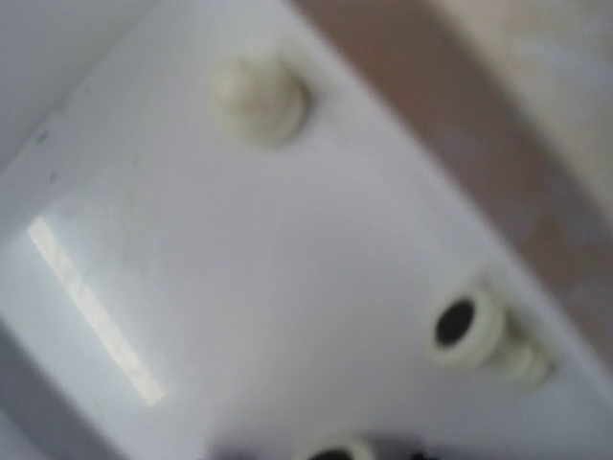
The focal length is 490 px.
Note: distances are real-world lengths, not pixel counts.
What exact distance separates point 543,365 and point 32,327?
4.06 inches

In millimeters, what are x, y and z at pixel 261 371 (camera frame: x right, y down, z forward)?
(-8, 27, 90)

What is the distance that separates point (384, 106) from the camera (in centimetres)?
8.6

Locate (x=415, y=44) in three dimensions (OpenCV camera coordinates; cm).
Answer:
(2.1, -3.4, 8.5)

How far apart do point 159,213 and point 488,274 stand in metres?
0.062

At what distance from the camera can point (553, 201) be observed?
8.6 cm

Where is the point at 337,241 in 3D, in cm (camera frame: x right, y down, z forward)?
(0.6, 0.2, 8.7)

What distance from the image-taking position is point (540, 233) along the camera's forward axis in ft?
0.286

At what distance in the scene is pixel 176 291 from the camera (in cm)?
9.1

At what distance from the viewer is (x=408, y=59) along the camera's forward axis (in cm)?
8.5

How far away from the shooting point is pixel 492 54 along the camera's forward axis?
0.084 metres

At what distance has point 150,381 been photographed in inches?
3.68

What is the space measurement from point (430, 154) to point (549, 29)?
3.4cm

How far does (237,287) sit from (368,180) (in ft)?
0.101

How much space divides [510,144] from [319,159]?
0.036 meters

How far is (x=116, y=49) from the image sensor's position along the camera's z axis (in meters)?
0.088

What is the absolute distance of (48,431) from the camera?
9.6 centimetres

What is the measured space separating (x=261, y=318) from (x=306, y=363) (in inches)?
0.45
